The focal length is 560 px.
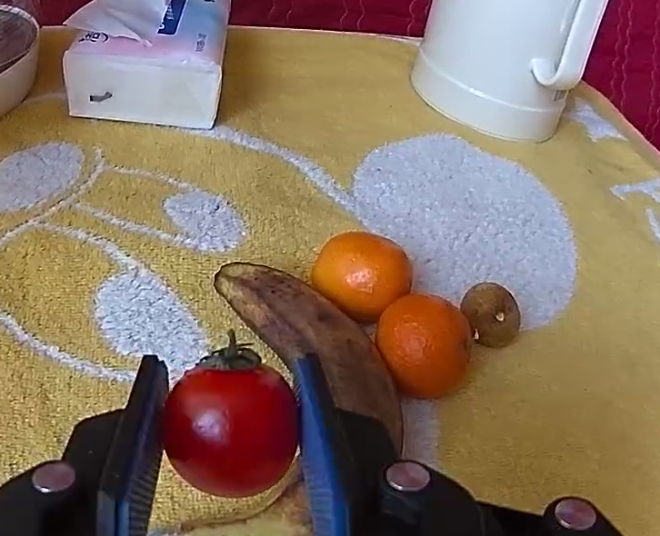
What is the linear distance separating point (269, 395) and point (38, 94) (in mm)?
301

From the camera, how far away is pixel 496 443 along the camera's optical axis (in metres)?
0.21

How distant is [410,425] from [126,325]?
11.7 centimetres

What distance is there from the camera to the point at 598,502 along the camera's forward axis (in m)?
0.19

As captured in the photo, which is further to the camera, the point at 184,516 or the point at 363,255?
the point at 363,255

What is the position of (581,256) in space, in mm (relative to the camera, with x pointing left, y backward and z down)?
(-146, -300, -4)

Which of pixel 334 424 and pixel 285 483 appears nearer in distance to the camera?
pixel 334 424

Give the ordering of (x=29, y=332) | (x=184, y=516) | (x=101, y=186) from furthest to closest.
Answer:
(x=101, y=186), (x=29, y=332), (x=184, y=516)

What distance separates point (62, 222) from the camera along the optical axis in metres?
0.23

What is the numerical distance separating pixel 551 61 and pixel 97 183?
297 millimetres

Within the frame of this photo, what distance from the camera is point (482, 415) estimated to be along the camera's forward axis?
8.45 inches

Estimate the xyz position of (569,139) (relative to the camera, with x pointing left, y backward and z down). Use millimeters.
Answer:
(-195, -411, -97)

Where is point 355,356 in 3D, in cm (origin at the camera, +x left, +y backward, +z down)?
(-0.9, -19.2, 3.1)

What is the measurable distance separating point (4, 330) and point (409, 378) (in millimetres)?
157

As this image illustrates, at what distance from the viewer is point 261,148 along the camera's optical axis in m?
0.31

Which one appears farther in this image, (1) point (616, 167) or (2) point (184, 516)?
(1) point (616, 167)

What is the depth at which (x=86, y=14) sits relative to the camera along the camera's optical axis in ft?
0.94

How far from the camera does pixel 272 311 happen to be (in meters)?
0.20

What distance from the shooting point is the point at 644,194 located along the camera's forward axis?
0.37 metres

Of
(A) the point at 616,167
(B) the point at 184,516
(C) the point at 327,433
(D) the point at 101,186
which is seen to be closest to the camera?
(C) the point at 327,433

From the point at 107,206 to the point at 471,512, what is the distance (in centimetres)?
22.3

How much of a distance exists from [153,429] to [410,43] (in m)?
0.45

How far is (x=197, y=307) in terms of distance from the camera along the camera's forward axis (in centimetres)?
22.3
